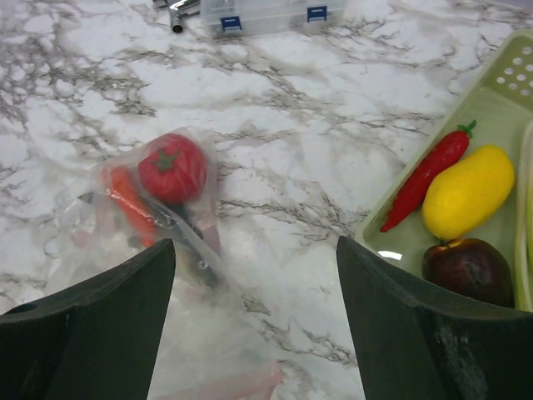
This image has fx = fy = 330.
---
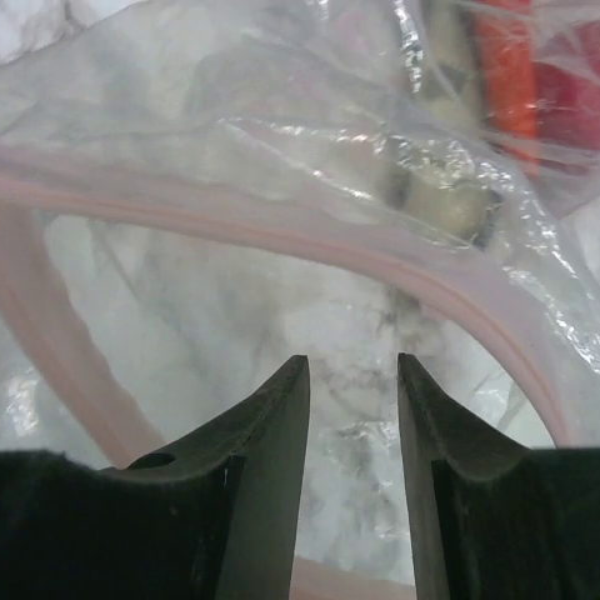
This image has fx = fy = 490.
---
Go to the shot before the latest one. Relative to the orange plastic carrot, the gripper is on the right.
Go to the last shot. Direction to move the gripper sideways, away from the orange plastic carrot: left.
